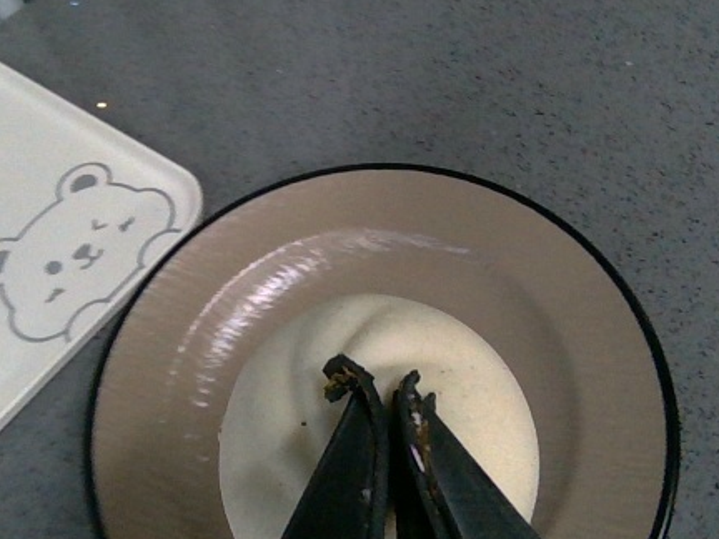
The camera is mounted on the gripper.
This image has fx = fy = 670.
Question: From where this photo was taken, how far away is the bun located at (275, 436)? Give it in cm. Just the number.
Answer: 11.2

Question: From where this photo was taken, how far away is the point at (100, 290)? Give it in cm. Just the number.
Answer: 34.4

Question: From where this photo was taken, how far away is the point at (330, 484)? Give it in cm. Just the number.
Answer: 7.7

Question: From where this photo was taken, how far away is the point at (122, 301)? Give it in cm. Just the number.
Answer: 33.4

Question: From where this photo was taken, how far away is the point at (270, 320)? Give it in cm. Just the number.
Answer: 29.7

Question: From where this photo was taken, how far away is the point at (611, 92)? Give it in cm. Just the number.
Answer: 38.3

